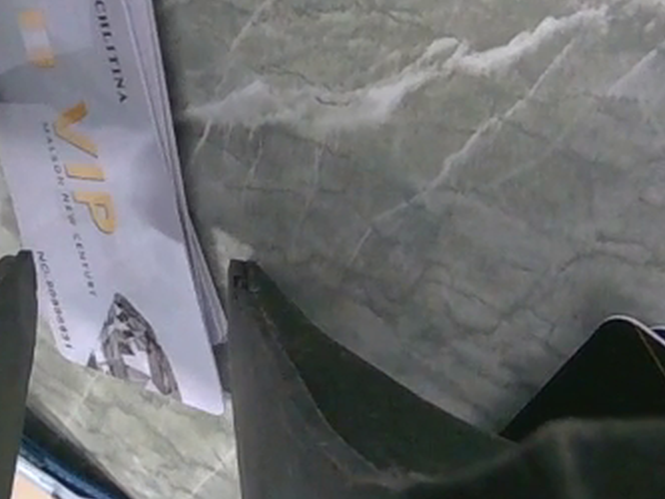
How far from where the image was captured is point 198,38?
0.442 ft

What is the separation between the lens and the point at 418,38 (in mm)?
113

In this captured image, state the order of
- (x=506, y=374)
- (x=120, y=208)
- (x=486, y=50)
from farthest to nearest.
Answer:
1. (x=120, y=208)
2. (x=506, y=374)
3. (x=486, y=50)

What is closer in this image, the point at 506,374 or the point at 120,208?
the point at 506,374

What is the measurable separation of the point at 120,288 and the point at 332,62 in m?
0.075

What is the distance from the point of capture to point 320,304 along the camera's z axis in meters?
0.145

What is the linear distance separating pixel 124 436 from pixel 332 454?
0.147 metres

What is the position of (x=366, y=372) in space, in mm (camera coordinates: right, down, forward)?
(3, 13, 98)

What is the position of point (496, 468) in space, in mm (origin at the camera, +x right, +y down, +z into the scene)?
(7, 9, 40)

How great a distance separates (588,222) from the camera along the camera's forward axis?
4.39 inches

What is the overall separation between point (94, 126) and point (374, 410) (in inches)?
3.68

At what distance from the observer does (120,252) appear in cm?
16.9

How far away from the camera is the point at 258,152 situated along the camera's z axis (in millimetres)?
138

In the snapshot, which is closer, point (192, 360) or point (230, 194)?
point (230, 194)

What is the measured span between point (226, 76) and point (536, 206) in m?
0.051

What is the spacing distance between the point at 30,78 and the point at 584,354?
4.38 inches

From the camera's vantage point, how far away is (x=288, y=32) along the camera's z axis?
12.4 centimetres

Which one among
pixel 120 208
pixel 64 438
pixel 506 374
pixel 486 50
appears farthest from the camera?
pixel 64 438

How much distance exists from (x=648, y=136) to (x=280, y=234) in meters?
0.060

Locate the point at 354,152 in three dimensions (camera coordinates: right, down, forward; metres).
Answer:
(0.003, -0.014, 0.127)

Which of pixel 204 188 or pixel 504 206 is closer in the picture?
pixel 504 206

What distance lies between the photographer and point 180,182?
0.151m

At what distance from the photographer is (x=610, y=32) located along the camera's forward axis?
99 millimetres
